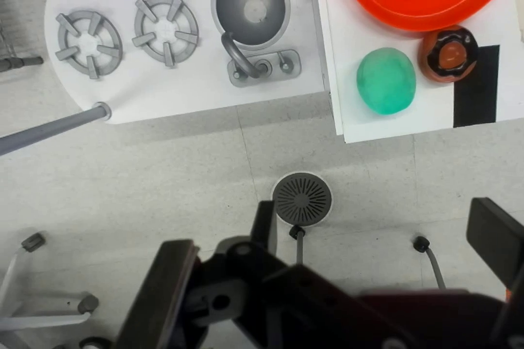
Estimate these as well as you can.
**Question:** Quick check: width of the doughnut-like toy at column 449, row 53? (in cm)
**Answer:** About 6.1cm

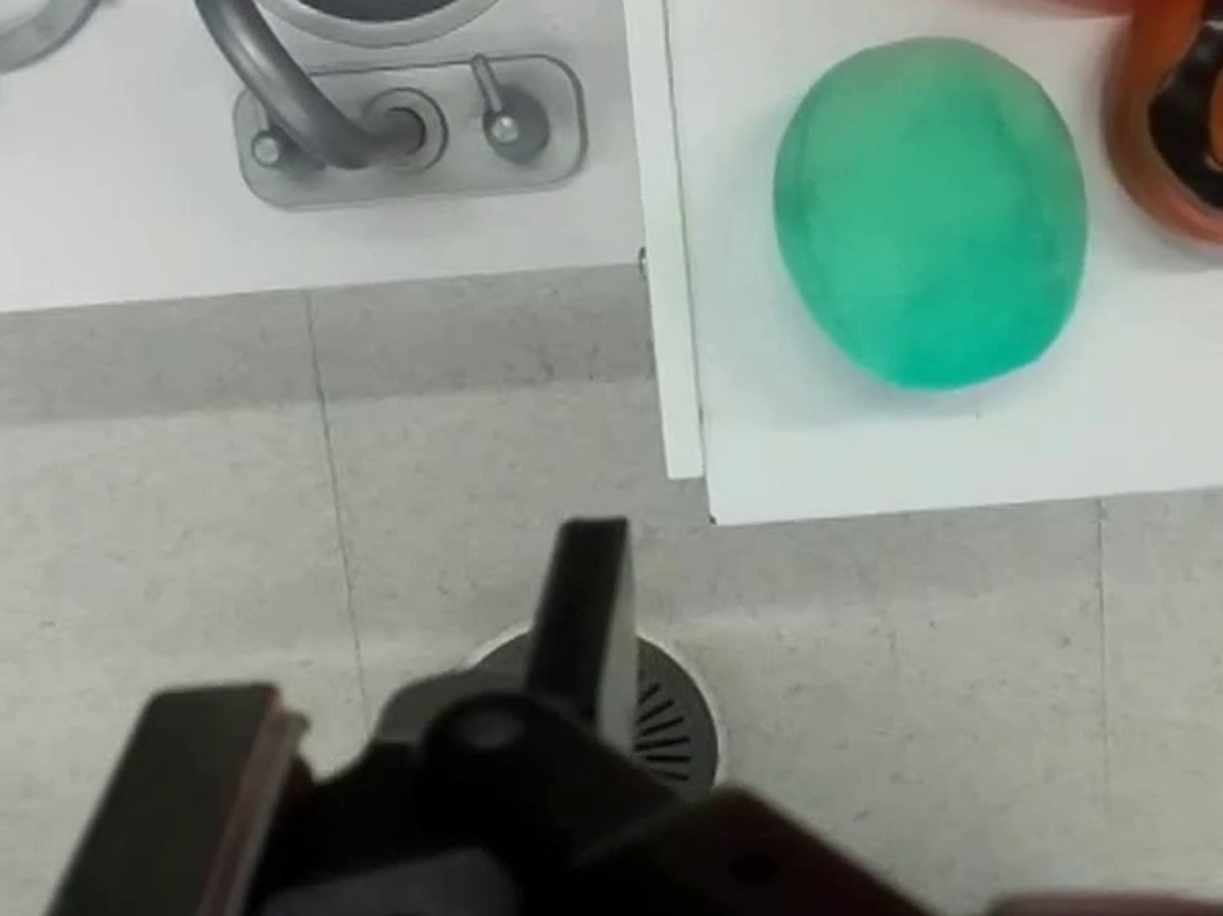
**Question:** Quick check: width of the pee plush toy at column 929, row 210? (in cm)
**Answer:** About 6.0cm

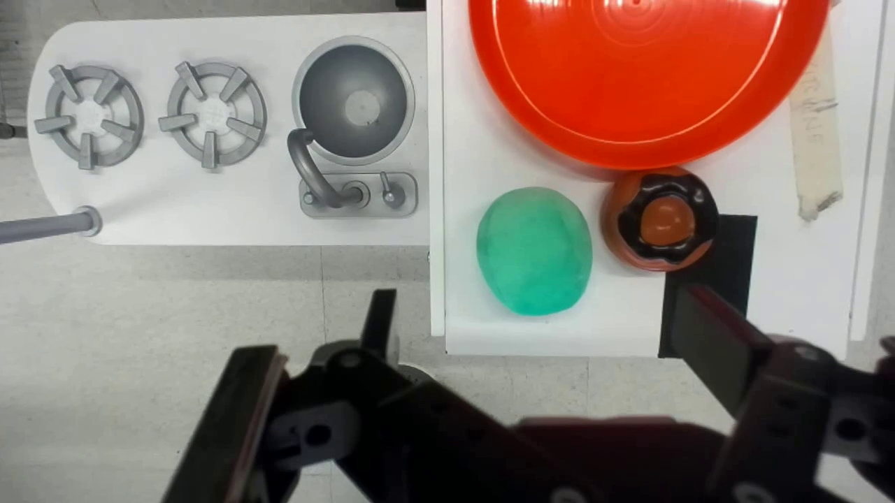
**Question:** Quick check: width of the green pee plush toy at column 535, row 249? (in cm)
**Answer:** About 5.9cm

